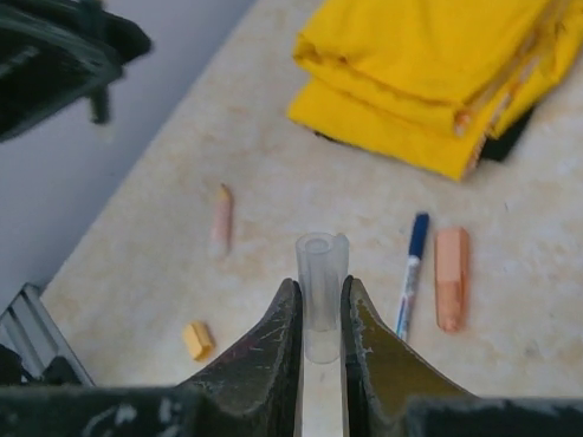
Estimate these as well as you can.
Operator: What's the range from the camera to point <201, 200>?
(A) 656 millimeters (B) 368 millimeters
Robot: A
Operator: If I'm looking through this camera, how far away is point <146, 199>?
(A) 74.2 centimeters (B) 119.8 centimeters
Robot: A
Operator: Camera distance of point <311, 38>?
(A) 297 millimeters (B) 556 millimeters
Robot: B
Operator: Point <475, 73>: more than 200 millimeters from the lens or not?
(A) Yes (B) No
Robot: A
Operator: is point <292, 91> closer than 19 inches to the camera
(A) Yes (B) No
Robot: B
